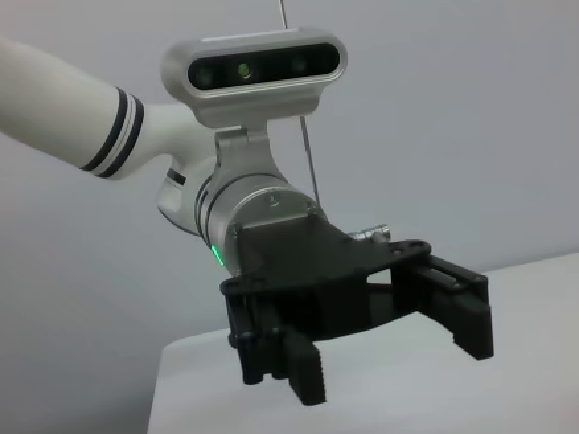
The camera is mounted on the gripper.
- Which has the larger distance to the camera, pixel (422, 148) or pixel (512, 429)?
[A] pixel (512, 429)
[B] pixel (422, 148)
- [B] pixel (422, 148)
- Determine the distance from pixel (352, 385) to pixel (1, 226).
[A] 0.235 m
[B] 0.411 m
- [B] 0.411 m
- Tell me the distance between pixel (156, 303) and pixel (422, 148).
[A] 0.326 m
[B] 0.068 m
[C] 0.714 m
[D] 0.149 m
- [A] 0.326 m
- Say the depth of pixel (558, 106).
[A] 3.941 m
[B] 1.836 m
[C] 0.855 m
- [C] 0.855 m
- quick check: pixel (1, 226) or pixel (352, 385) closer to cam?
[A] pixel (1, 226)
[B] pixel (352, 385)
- [B] pixel (352, 385)
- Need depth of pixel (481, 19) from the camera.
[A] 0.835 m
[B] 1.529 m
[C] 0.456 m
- [A] 0.835 m
